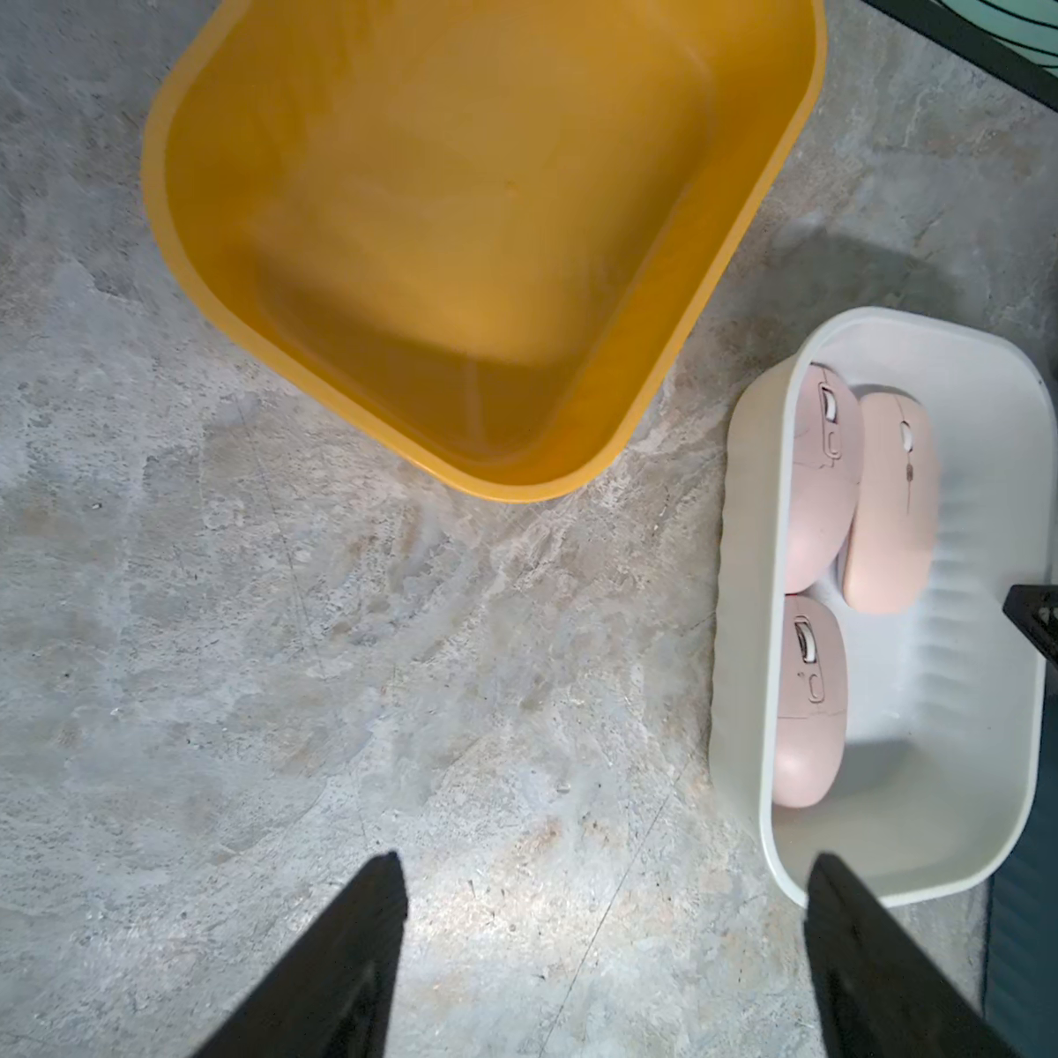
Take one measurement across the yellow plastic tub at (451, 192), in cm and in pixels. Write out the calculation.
Physical size: about 18.5 cm
Edges: (162, 250), (732, 250)
Size in the image = 732 - 162 = 570 px
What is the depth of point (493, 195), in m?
0.26
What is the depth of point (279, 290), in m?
0.23
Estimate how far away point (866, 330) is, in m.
0.26
